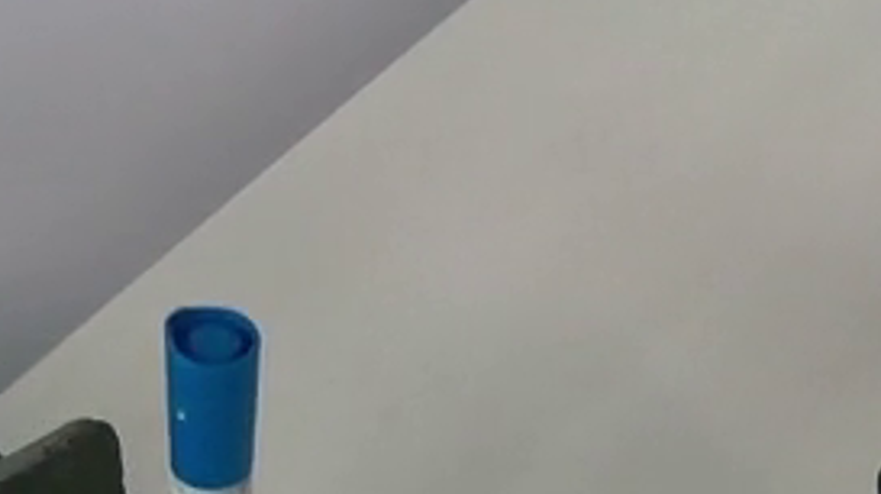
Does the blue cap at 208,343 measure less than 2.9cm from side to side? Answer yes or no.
Yes.
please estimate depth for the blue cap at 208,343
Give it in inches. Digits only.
8.2
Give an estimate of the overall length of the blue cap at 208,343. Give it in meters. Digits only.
0.033
